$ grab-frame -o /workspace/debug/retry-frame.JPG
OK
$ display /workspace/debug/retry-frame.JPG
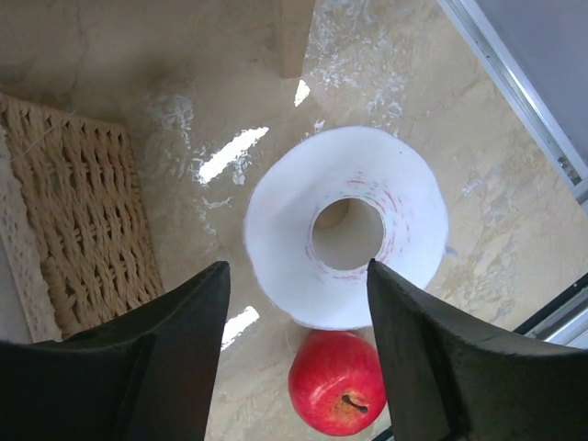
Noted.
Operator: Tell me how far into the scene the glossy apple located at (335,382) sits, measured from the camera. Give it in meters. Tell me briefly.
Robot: Roughly 0.256 m from the viewpoint.
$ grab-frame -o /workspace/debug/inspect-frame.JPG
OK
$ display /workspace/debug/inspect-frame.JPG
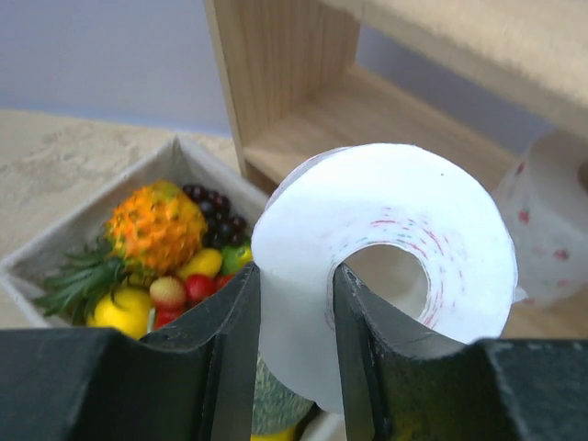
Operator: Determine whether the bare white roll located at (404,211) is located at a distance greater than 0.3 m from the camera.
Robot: No.
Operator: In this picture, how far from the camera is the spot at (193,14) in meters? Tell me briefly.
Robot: Close to 0.501 m.
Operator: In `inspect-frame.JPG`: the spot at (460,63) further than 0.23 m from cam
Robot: No.
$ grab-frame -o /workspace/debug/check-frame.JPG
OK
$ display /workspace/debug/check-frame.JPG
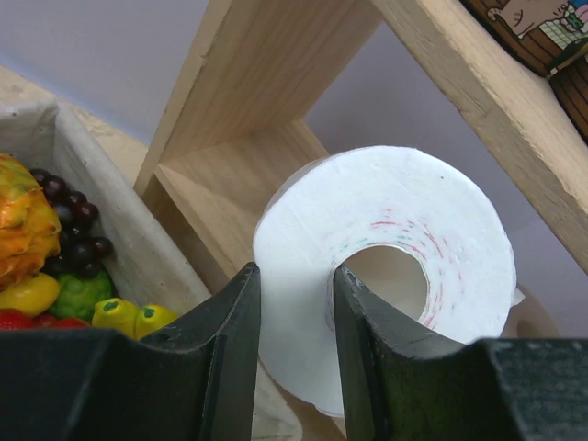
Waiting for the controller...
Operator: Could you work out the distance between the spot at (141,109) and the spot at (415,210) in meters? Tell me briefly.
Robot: I'd say 0.496 m.
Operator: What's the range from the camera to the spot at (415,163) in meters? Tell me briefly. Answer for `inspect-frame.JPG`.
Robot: The camera is 0.131 m from the spot at (415,163).
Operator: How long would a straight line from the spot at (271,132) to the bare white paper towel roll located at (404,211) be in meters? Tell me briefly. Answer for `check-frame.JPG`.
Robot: Around 0.281 m, point to point.
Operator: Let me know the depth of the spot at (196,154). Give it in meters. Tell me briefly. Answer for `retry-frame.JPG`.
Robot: It's about 0.288 m away.
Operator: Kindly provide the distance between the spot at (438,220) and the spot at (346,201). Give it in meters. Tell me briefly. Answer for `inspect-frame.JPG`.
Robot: Roughly 0.035 m.
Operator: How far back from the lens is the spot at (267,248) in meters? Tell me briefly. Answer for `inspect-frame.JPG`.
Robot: Its depth is about 0.138 m.
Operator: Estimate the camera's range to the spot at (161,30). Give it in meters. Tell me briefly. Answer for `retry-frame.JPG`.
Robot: 0.270 m, roughly.
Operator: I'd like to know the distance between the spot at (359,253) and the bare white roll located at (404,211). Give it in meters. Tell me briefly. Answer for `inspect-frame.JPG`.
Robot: ~0.031 m
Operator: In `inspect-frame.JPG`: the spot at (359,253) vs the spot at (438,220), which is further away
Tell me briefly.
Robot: The spot at (359,253) is the farther one.
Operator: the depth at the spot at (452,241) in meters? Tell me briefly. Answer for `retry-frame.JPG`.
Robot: That's 0.312 m.
